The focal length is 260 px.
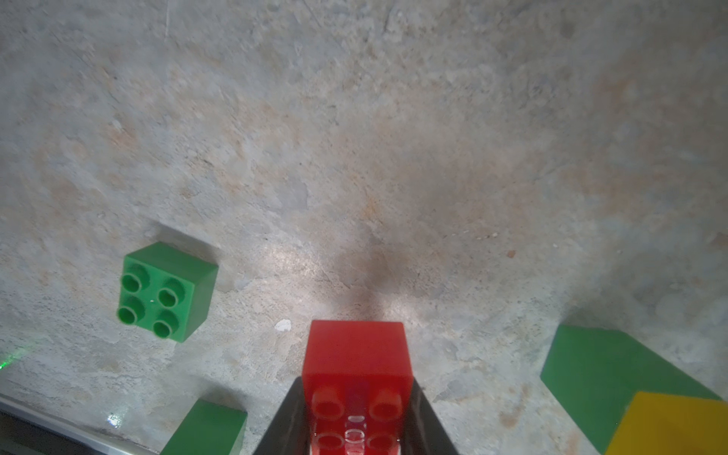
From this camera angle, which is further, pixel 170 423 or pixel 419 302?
pixel 170 423

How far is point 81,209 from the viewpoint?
0.422ft

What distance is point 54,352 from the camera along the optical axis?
15.6 cm

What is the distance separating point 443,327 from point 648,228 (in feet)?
0.33

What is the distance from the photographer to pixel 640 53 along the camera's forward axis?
0.10 m

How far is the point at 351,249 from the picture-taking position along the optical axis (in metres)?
0.12

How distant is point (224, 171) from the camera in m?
0.12

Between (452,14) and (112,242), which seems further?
(112,242)

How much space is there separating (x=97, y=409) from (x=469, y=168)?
26.1 centimetres

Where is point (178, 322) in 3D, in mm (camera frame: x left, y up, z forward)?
(82, -36, 120)

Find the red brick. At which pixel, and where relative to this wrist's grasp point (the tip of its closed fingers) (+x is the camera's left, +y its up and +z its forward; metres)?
[356,377], offset (0.000, 0.012, -0.019)

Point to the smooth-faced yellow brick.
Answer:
(669, 426)

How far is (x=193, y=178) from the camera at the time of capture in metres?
0.12

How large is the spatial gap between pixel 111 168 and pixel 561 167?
0.20 m

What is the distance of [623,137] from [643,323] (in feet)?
0.29

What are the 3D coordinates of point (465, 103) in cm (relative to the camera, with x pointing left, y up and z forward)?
(-4.6, 5.2, 10.5)

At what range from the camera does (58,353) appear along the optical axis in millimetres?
156

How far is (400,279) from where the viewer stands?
0.13 meters

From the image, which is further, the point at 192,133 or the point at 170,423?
the point at 170,423
